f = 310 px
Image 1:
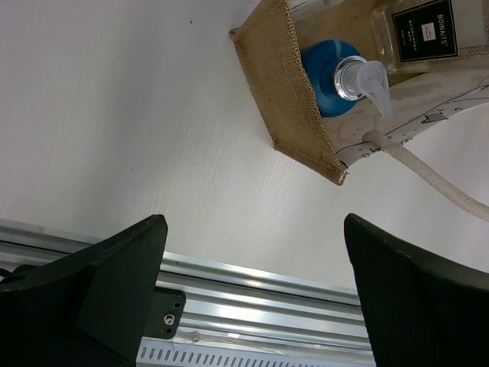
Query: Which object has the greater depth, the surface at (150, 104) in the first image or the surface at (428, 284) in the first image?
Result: surface at (150, 104) in the first image
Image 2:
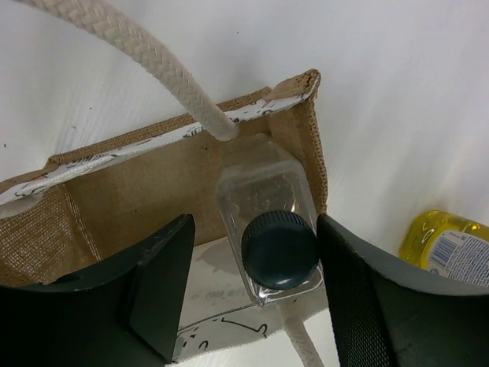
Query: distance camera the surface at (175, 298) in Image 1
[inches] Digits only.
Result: 15.7
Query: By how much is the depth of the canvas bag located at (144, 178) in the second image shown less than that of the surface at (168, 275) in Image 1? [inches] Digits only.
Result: 4.1
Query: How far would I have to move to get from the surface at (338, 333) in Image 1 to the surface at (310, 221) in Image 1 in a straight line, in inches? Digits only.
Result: 8.2
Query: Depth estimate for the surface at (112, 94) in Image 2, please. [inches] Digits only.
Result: 11.1
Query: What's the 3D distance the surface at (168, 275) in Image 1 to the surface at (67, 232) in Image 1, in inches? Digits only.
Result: 5.2
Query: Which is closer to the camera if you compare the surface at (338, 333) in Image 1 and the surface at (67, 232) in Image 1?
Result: surface at (67, 232) in Image 1
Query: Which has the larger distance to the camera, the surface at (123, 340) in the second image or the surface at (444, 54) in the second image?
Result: surface at (444, 54) in the second image
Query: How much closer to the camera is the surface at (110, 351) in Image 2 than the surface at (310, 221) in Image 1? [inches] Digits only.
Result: 13.5
